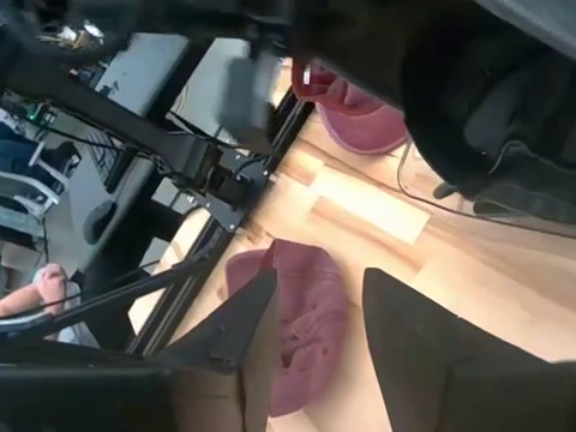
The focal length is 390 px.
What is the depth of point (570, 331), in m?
0.314
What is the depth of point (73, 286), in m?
1.436
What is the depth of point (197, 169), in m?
0.594
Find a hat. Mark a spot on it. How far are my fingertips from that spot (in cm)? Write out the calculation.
Where the fingertips would meet: at (324, 285), depth ≈ 10.9 cm
Hat: at (310, 281), depth ≈ 48.9 cm
Ahead = object depth - fingertip depth = 48.9 - 10.9 = 38.0 cm
Right of the fingertips ≈ 1.9 cm
Down from the fingertips ≈ 6.0 cm
Distance = sqrt(ahead^2 + right^2 + down^2) = sqrt(38.0^2 + 1.9^2 + 6.0^2) = 38.5 cm
